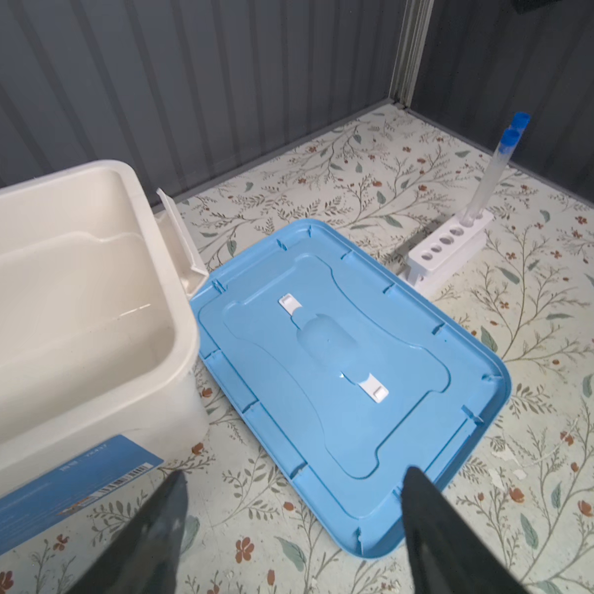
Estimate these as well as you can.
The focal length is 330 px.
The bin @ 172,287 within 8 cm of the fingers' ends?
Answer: no
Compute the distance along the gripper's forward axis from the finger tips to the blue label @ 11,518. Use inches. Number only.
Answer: 3.2
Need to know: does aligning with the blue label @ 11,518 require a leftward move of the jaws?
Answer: yes
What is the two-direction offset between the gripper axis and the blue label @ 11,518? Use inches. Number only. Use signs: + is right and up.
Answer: -7.6, -5.6
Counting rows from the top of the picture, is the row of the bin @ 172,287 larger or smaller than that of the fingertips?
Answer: smaller
